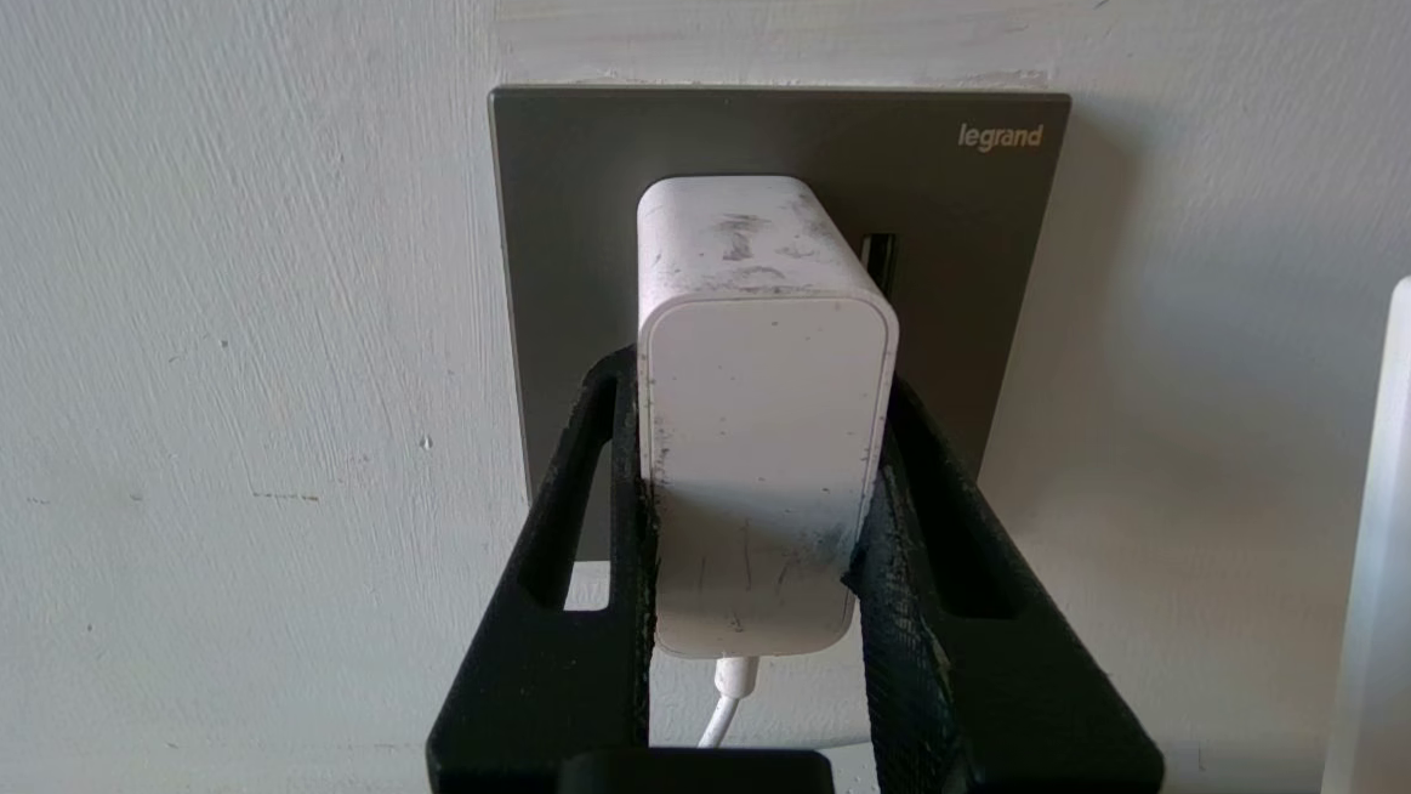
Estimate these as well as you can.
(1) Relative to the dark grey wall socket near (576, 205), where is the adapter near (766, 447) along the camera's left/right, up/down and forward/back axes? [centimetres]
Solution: right: 2.7, down: 3.7 and back: 2.6
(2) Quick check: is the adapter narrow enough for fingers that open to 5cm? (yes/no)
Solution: Yes
